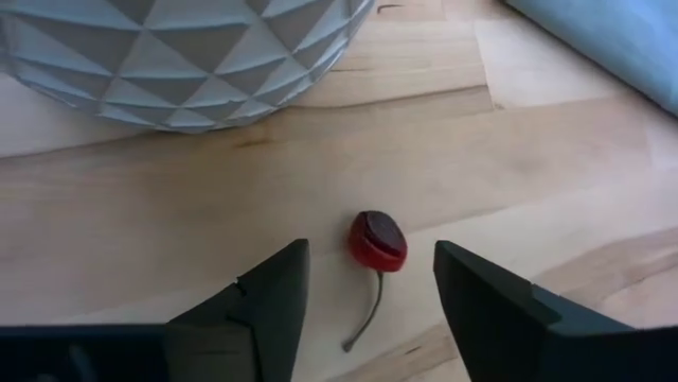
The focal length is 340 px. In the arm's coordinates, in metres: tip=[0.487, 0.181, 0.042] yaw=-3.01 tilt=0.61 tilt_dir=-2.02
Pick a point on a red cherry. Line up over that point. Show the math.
Red cherry: at (377, 241)
Going straight down, the gripper lands at: (361, 253)
Offset right in the picture: about 0.005 m
Offset up in the picture: about 0.004 m
Picture right, in the arm's axes = (cos(yaw), sin(yaw)) = (cos(-3.01), sin(-3.01)) = (-0.991, -0.131)
Picture up, in the arm's axes = (-sin(yaw), cos(yaw)) = (0.131, -0.991)
Move = offset right * picture right + offset up * picture up = 0.005 * (-0.991, -0.131) + 0.004 * (0.131, -0.991) = (-0.004, -0.005) m
Goal = tip + move = (0.487, 0.181) + (-0.004, -0.005) = (0.483, 0.176) m
Distance to move = sqrt((-0.004)^2 + (-0.005)^2) = 0.006 m
Lined up before moving (within 0.02 m)? 0.006 < 0.02, so yes
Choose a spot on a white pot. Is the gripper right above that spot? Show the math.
White pot: at (180, 58)
Going straight down, the gripper lands at: (361, 253)
Offset right in the picture: about -0.056 m
Offset up in the picture: about 0.037 m
Picture right, in the arm's axes = (cos(yaw), sin(yaw)) = (cos(-3.01), sin(-3.01)) = (-0.991, -0.131)
Picture up, in the arm's axes = (-sin(yaw), cos(yaw)) = (0.131, -0.991)
Move = offset right * picture right + offset up * picture up = -0.056 * (-0.991, -0.131) + 0.037 * (0.131, -0.991) = (0.060, -0.029) m
Goal = tip + move = (0.487, 0.181) + (0.060, -0.029) = (0.547, 0.152) m
Distance to move = sqrt(0.060^2 + (-0.029)^2) = 0.067 m
Lined up (within 0.02 m)? 0.067 >= 0.02, so no
